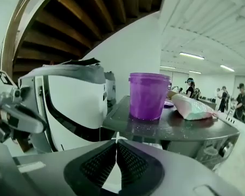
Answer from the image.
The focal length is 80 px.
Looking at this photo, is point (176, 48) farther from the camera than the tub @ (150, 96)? Yes
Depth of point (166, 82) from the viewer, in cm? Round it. 26
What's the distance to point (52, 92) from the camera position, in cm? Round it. 35
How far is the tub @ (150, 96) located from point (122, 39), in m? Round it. 1.58
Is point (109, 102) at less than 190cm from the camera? Yes
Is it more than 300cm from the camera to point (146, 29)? No
